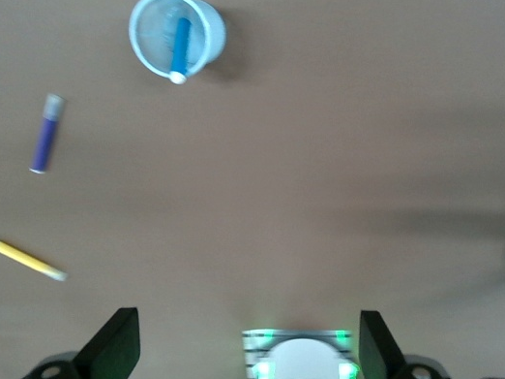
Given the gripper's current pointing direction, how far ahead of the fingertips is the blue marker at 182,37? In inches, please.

The axial distance from the jaws to the blue marker at 182,37 is 11.5 in.

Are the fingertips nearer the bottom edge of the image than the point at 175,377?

No.

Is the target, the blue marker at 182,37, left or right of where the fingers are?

Relative to the end effector, the blue marker at 182,37 falls on the left.

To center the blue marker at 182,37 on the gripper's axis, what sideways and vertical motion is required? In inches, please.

Aligning the claw with the blue marker at 182,37 in the end effector's frame takes 3.8 in to the left and 7.6 in up.

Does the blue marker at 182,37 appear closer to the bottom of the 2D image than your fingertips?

No.

